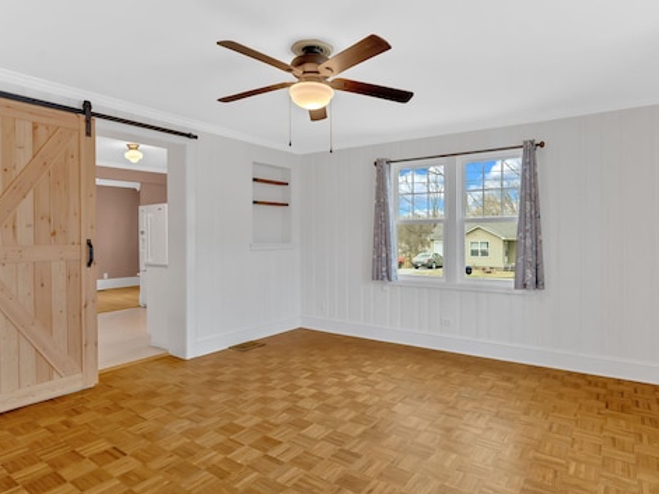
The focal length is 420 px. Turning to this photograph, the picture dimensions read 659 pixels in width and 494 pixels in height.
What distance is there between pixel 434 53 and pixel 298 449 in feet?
8.84

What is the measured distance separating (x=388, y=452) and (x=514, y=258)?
2792mm

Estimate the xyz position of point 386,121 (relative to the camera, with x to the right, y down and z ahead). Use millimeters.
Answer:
(609, -1344, 4446)

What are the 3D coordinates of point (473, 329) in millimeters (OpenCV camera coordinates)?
(1587, 907, 4646)

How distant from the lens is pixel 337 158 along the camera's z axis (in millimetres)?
5645

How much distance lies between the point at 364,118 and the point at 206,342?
297 cm

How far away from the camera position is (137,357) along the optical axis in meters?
4.51

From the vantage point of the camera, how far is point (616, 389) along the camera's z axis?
11.8 feet

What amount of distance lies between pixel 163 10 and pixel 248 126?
246 centimetres

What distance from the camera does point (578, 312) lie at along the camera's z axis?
4.06 metres

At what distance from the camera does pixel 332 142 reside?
5458mm

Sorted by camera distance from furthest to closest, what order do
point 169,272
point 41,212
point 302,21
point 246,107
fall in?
point 169,272 → point 246,107 → point 41,212 → point 302,21

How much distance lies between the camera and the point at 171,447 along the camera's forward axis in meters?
2.62

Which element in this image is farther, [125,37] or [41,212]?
[41,212]

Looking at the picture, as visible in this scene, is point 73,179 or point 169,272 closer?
point 73,179

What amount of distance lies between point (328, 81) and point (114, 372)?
3.33 metres

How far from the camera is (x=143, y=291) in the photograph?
302 inches

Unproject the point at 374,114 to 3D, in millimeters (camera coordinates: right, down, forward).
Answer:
(446, -1334, 4179)

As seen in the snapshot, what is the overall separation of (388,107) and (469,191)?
1.47m

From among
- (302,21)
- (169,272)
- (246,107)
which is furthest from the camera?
(169,272)

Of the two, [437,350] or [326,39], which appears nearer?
[326,39]

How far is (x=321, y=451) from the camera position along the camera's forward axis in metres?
2.57

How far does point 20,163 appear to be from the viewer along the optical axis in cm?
321
